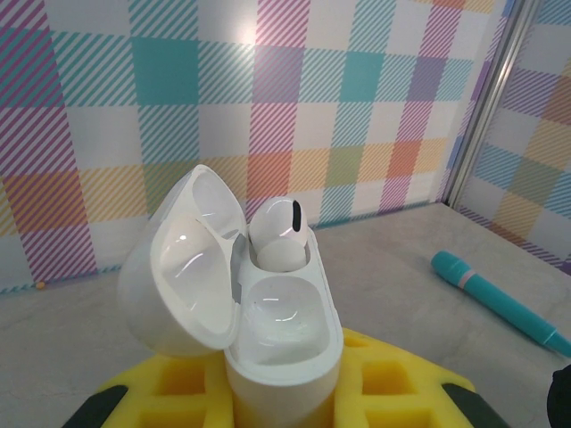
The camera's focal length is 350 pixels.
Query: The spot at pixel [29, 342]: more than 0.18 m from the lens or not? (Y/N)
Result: Y
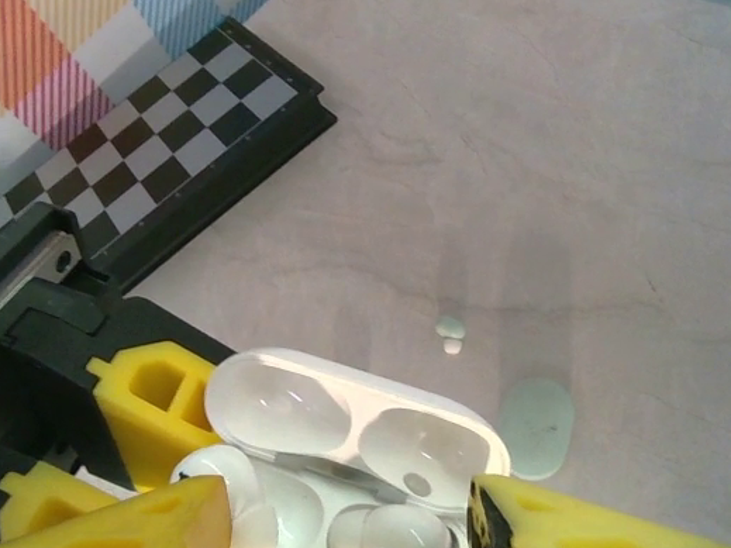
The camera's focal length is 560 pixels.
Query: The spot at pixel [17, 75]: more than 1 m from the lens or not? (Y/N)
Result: N
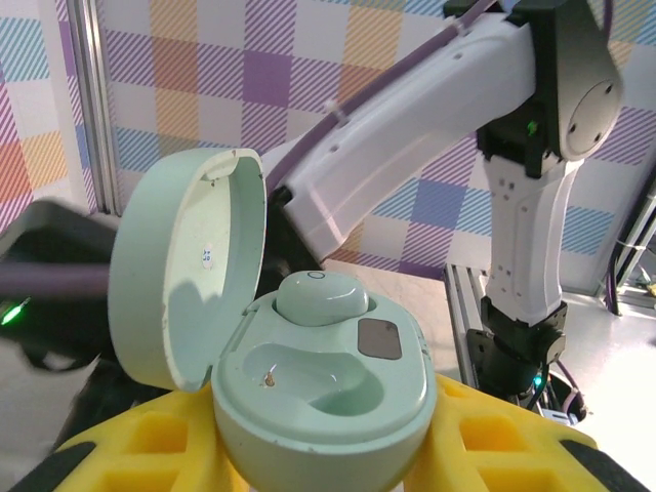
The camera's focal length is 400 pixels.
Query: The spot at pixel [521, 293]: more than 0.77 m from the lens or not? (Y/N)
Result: N
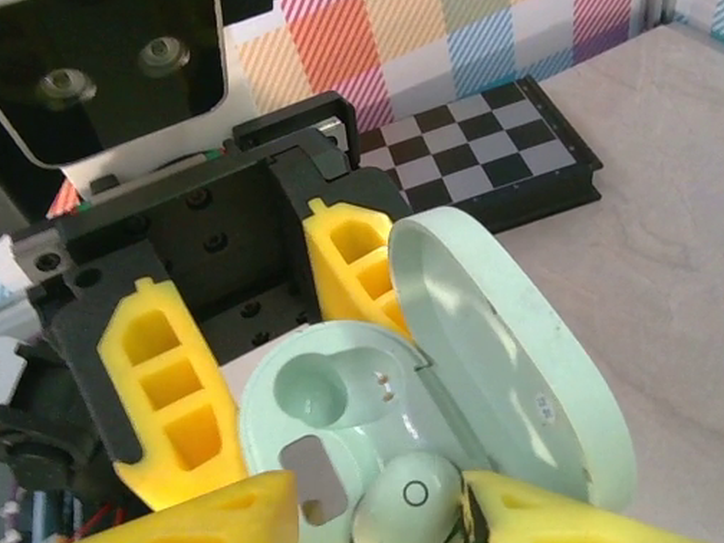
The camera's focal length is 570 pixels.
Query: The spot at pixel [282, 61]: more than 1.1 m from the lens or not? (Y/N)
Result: N
